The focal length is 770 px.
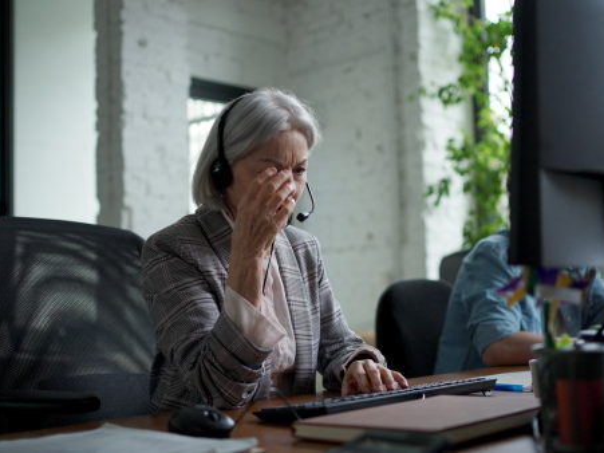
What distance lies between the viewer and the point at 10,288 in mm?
1400

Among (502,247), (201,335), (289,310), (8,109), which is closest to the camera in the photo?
(201,335)

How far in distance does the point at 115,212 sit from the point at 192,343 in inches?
87.7

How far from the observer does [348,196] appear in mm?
4114

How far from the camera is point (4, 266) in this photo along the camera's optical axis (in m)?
1.40

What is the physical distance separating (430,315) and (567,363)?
128 cm

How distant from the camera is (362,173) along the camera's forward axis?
403 cm

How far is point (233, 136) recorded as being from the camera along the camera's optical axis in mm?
1459

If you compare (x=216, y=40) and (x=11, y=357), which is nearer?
(x=11, y=357)

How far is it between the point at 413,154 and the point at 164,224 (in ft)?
4.09

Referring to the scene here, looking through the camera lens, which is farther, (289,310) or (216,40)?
(216,40)

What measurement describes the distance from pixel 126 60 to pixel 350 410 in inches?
108

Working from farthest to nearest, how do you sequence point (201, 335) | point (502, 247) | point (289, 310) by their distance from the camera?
point (502, 247), point (289, 310), point (201, 335)

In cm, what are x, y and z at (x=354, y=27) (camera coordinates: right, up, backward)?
(28, 106, -410)

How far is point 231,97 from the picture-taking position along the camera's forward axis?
13.7 ft

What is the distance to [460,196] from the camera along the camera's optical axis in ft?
12.6

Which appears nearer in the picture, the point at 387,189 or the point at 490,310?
the point at 490,310

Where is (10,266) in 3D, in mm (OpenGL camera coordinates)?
(-526, -71, -1412)

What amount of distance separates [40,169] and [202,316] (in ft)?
8.67

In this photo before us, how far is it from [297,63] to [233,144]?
9.95 ft

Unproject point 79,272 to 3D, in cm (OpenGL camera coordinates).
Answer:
(-43, -9, -151)

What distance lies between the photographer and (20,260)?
143 centimetres

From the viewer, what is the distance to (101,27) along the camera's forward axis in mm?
3483
